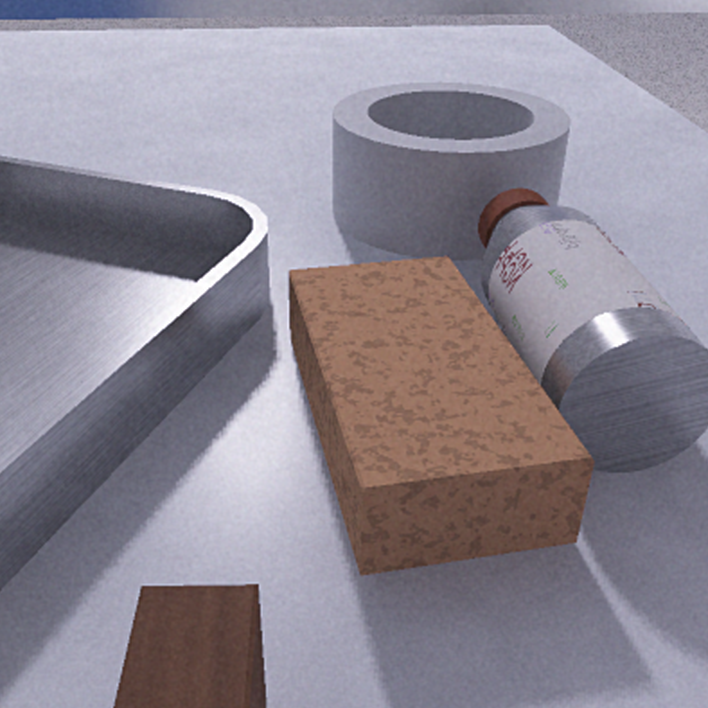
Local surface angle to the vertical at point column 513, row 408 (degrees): 90
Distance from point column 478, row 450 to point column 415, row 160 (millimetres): 170
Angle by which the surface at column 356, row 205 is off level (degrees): 90
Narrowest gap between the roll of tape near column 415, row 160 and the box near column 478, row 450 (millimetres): 56
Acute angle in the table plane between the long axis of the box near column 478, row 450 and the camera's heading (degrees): 13
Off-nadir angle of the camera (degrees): 58
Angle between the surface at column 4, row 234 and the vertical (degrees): 90
